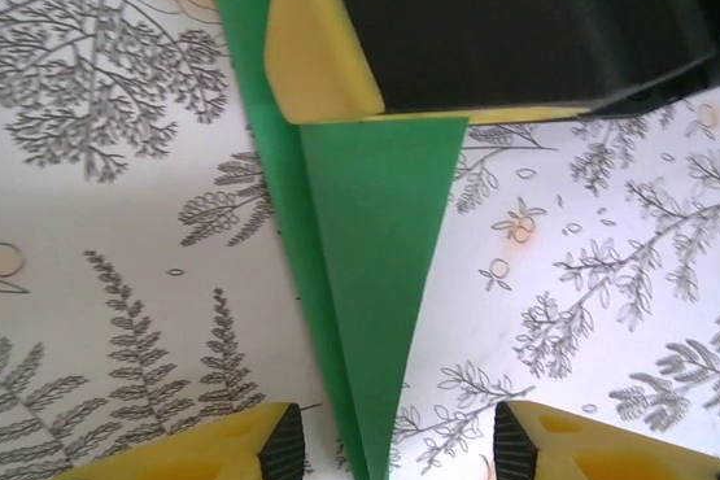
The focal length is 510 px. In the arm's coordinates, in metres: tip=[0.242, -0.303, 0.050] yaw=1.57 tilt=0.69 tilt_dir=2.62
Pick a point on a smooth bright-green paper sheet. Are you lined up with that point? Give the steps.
Smooth bright-green paper sheet: pixel (357, 188)
Where the gripper would land if lowered vertically: (352, 398)
Gap right in the image ~ -0.003 m
Gap up in the image ~ 0.047 m
Image right, in the arm's axes = (cos(yaw), sin(yaw)) = (cos(1.57), sin(1.57)) = (0.001, 1.000)
Image up, in the arm's axes = (-sin(yaw), cos(yaw)) = (-1.000, 0.001)
Move = gap right * image right + gap up * image up = -0.003 * (0.001, 1.000) + 0.047 * (-1.000, 0.001) = (-0.047, -0.003) m
New position = tip + move = (0.242, -0.303) + (-0.047, -0.003) = (0.195, -0.306) m
Length of the move = sqrt((-0.047)**2 + (-0.003)**2) = 0.047 m
Lined up (within 0.02 m)? 0.047 >= 0.02, so no
